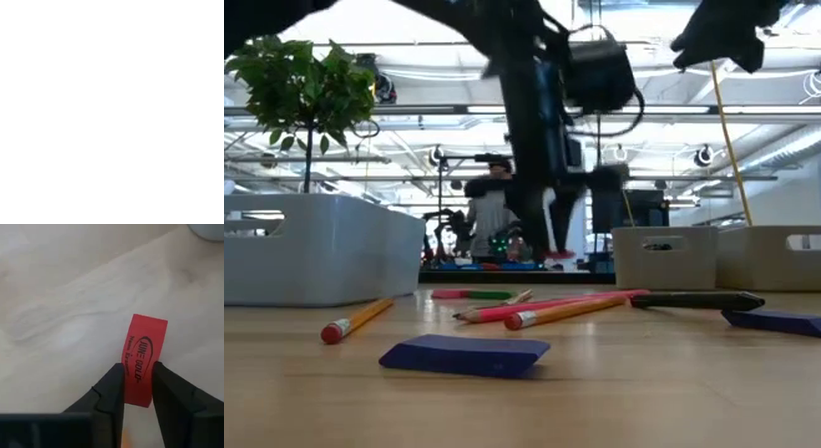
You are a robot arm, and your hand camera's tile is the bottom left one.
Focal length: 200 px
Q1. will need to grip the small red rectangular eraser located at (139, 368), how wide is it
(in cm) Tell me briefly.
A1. 1.7 cm

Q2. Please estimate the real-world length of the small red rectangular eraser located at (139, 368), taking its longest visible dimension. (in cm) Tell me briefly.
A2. I'd guess 4.7 cm.

